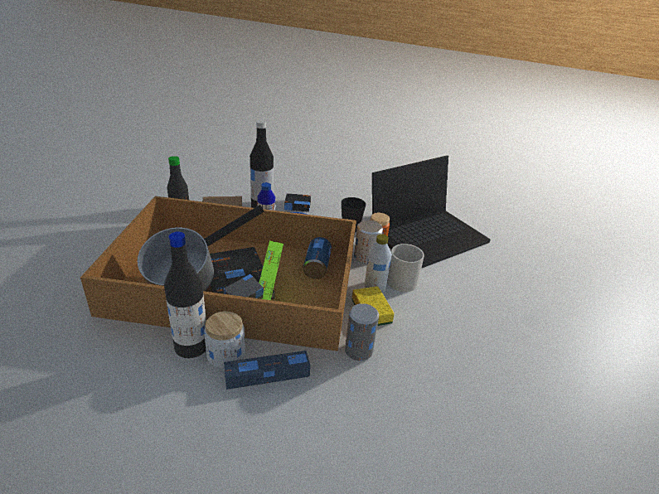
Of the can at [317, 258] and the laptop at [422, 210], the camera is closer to the can.
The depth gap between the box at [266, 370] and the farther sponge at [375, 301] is 0.7 feet.
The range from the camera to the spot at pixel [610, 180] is 6.6 feet.
